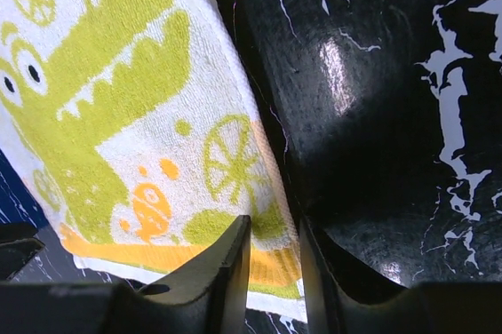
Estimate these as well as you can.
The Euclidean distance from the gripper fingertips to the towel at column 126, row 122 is 3 inches.
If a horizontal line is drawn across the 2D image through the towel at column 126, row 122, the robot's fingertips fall below it.
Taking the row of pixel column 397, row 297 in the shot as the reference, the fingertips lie above it.
